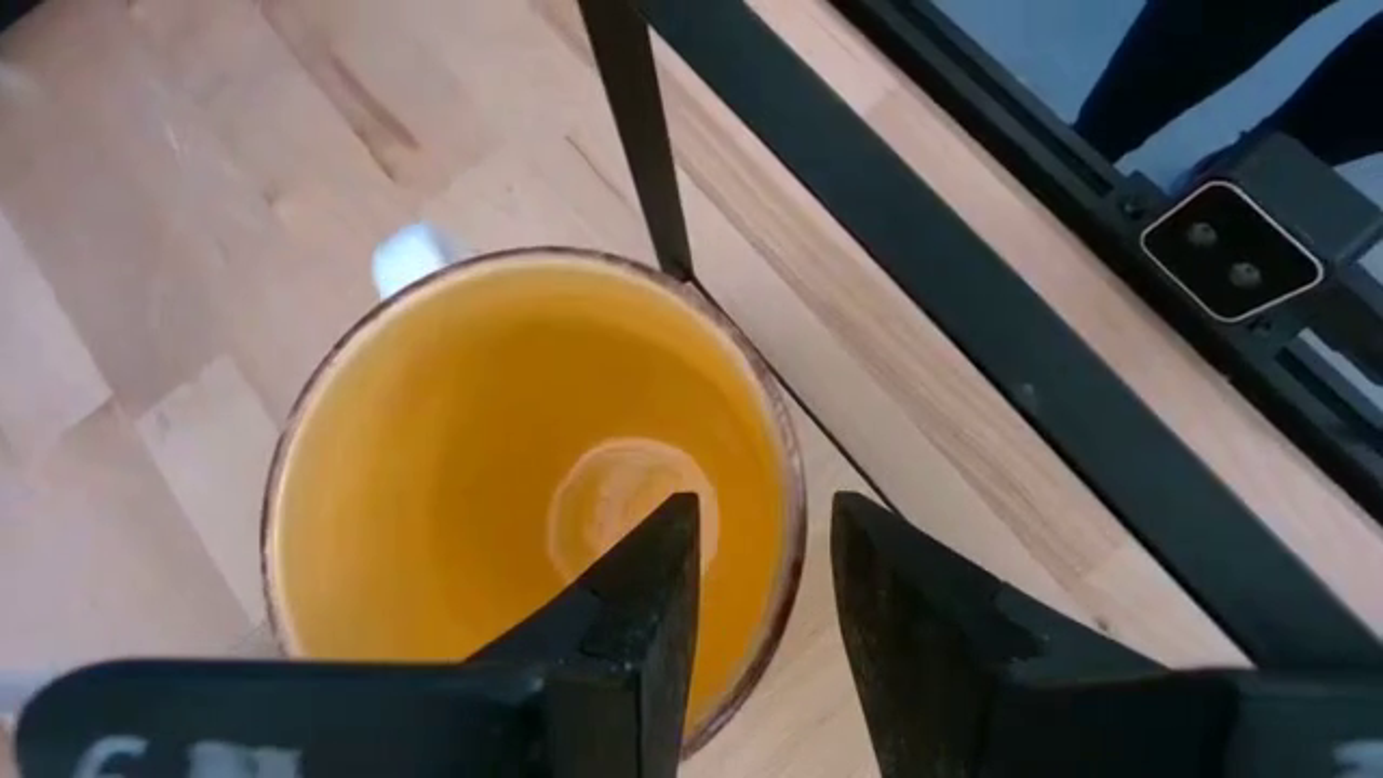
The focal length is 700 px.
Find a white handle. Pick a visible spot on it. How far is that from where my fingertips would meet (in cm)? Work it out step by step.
Where the fingertips would meet: pixel (762, 519), depth ≈ 11.0 cm
White handle: pixel (415, 251), depth ≈ 28.4 cm
Ahead = object depth - fingertip depth = 28.4 - 11.0 = 17.4 cm
Right of the fingertips ≈ -12.5 cm
Down from the fingertips ≈ -7.8 cm
Distance = √(ahead² + right² + down²) = √(17.4² + (-12.5)² + (-7.8)²) = 22.8 cm
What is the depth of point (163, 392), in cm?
27.9
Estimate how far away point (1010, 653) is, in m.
0.060
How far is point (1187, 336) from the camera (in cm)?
25.3
